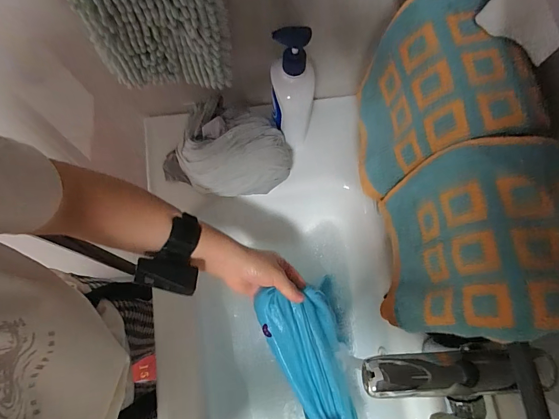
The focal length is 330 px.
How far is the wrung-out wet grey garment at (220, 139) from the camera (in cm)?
51.1
